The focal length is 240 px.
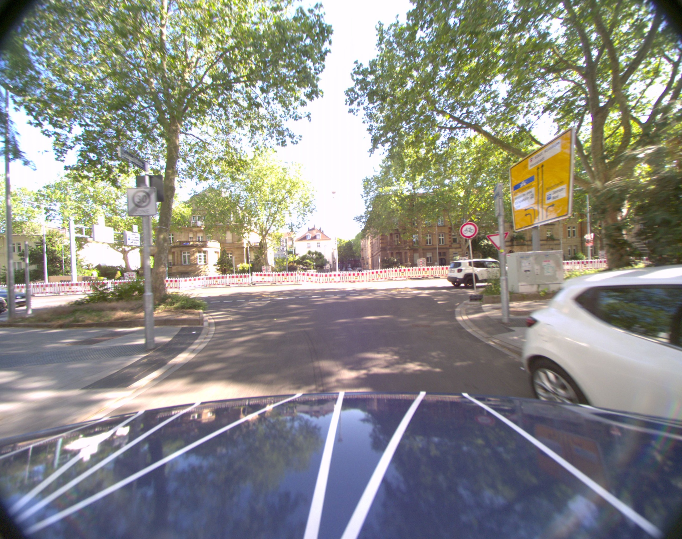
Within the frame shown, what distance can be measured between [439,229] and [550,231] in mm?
22374

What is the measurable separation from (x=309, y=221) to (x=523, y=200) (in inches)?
1200

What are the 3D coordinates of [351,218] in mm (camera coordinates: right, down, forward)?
(1597, -8845, 39571)

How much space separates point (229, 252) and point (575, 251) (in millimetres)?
63180

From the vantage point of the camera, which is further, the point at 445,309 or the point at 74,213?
the point at 74,213

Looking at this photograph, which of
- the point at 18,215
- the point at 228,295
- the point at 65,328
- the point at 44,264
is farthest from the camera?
the point at 44,264

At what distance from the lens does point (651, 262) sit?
5.21 m

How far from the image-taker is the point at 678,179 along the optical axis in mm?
3993

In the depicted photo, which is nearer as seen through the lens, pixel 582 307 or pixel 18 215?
pixel 582 307

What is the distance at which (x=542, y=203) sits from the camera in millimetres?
9609

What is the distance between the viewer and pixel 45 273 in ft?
132

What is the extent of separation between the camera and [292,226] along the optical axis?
37.2 m

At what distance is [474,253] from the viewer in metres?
46.4

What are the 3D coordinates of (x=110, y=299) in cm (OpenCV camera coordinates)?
(-1058, 124, 1094)

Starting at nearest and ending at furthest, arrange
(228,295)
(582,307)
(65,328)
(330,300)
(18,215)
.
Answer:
(582,307) < (65,328) < (330,300) < (228,295) < (18,215)

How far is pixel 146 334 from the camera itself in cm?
687

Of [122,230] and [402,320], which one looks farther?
[122,230]

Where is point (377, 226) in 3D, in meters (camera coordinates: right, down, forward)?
(4.95, -6.43, 33.74)

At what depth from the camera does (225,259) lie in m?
39.8

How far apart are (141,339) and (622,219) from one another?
11367 mm

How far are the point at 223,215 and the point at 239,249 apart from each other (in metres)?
10.2

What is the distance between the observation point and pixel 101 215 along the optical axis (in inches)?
1195

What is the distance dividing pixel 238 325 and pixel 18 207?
5789cm
